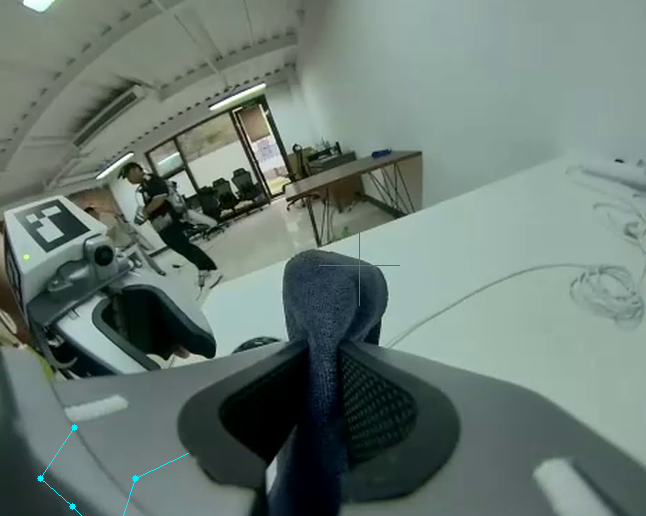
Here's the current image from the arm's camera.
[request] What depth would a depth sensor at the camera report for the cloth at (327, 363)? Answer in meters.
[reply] Maybe 0.10 m.
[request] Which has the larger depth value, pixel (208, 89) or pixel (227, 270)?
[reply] Pixel (208, 89) is farther.
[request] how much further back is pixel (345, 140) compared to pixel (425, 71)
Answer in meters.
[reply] Looks like 1.61 m.
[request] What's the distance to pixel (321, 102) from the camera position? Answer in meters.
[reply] Roughly 2.58 m from the viewpoint.
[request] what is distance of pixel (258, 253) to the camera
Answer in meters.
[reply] It's roughly 2.45 m from the lens.
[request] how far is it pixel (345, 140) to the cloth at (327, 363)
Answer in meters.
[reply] Roughly 2.75 m.
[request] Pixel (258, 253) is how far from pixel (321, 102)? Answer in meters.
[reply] Just about 2.33 m.
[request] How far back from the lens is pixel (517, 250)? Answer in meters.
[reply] 0.25 m.
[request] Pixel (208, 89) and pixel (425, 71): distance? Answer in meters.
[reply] About 3.77 m.
